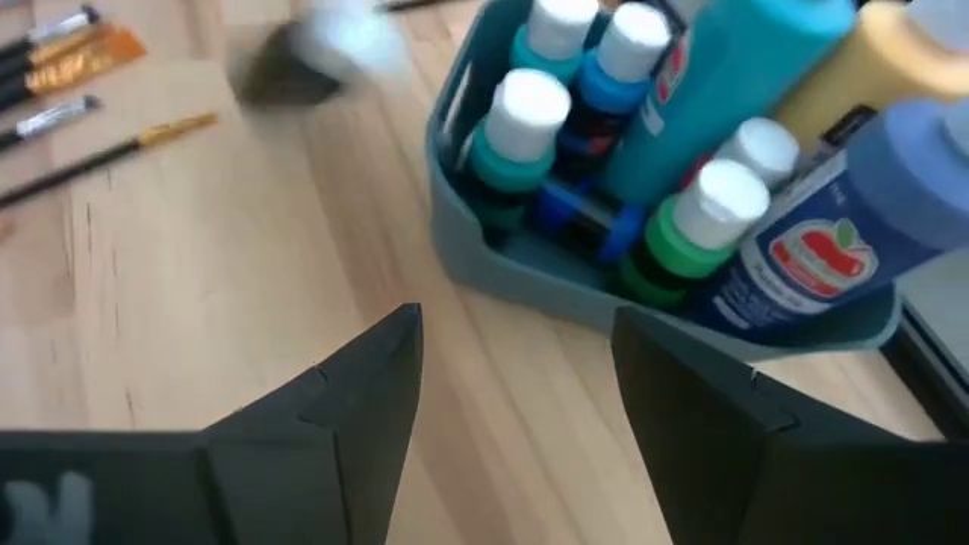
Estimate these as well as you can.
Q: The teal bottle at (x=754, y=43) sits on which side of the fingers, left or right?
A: right
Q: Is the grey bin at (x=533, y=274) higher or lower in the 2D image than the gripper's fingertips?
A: higher
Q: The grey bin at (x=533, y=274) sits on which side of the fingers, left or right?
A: right
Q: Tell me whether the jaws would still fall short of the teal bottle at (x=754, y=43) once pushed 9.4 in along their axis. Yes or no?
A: no
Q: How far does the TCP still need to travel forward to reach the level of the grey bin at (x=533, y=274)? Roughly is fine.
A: 9 cm
